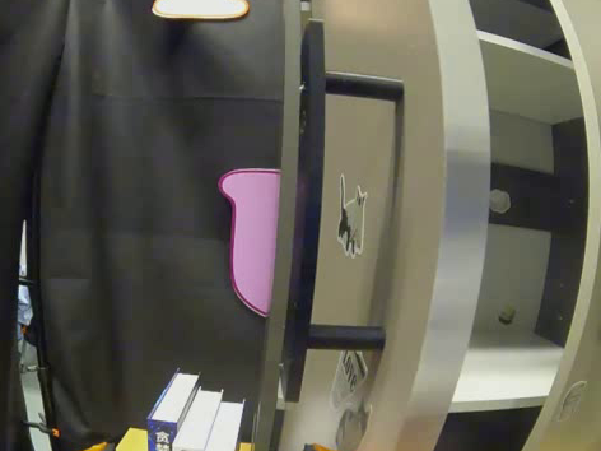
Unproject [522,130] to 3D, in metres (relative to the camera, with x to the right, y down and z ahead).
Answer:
(0.416, -0.206, 0.655)

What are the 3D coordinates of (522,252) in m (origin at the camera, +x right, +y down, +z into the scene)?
(0.403, 0.040, 0.654)

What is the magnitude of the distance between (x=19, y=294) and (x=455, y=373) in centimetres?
69.8

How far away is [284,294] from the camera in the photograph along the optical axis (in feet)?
1.05

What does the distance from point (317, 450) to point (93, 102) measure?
2.336 feet

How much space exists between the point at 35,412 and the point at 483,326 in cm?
87.1

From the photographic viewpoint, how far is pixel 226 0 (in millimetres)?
643

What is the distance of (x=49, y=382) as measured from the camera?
588 mm

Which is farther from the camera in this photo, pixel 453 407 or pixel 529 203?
pixel 529 203

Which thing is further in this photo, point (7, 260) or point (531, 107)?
point (531, 107)

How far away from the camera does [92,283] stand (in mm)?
623

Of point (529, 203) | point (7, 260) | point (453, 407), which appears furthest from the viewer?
point (529, 203)

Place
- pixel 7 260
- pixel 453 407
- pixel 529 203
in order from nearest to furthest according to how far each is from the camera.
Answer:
pixel 453 407 → pixel 7 260 → pixel 529 203

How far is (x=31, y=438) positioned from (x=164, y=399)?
1.549ft

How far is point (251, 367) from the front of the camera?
0.71 m

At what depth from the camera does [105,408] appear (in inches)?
24.86

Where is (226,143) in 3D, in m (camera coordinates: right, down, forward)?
(-0.123, -0.163, 0.682)

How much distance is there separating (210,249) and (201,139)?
8.58 inches

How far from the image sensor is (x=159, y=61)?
2.150ft

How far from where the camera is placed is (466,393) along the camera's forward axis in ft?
1.20

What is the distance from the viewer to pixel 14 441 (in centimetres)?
50.5

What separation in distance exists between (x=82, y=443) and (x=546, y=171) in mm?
1075

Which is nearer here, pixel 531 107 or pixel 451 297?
pixel 451 297
